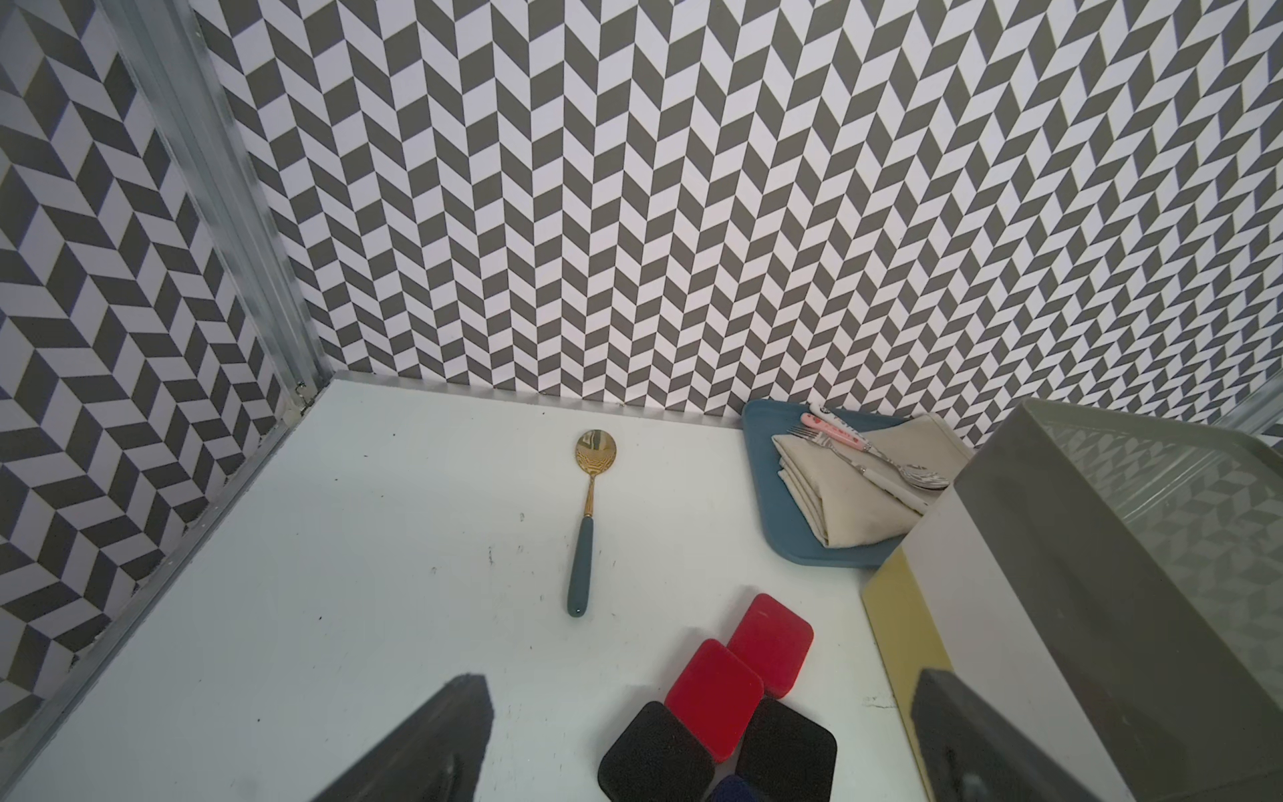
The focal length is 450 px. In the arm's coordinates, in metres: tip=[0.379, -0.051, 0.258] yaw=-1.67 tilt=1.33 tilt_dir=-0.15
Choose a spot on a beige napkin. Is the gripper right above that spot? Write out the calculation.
Beige napkin: at (847, 493)
Going straight down, the gripper lands: below the image
Offset right in the image ≈ 0.227 m
Offset up in the image ≈ 0.270 m
Image right, in the arm's axes = (cos(yaw), sin(yaw)) = (cos(-1.67), sin(-1.67)) = (-0.099, -0.995)
Image up, in the arm's axes = (-sin(yaw), cos(yaw)) = (0.995, -0.099)
Move = offset right × image right + offset up × image up = 0.227 × (-0.099, -0.995) + 0.270 × (0.995, -0.099) = (0.246, -0.253) m
Goal = tip + move = (0.379, -0.051) + (0.246, -0.253) = (0.625, -0.304) m
Distance to move = √(0.246² + (-0.253)²) = 0.353 m
Lined up (within 0.02 m)? 0.353 ≥ 0.02, so no
